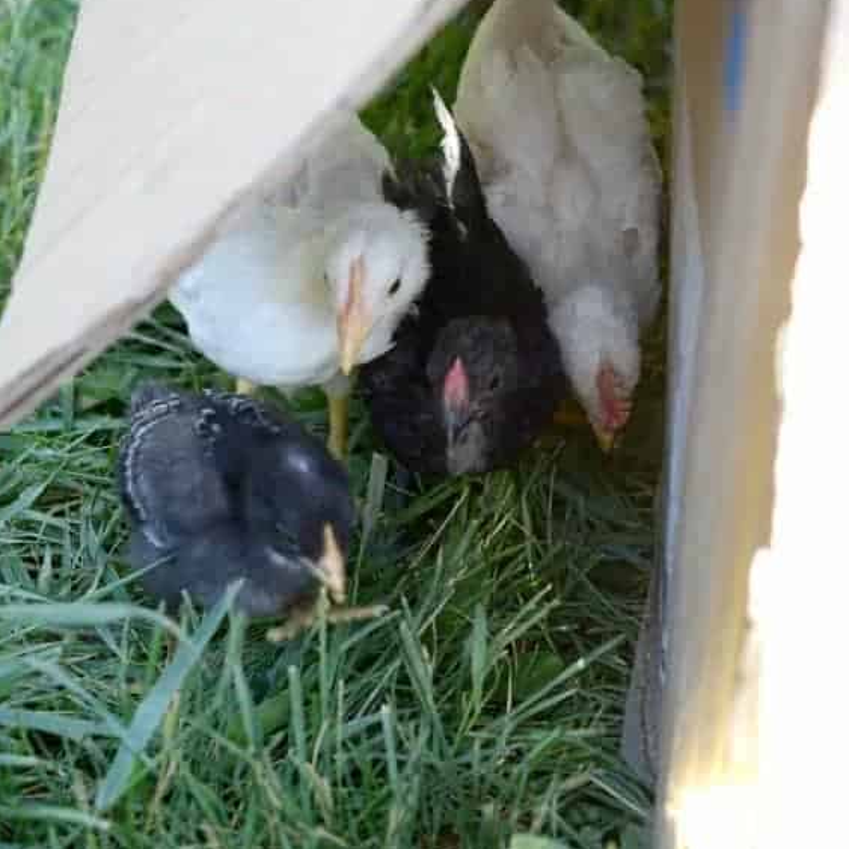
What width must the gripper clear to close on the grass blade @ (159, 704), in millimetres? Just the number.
7
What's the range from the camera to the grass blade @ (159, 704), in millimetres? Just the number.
812
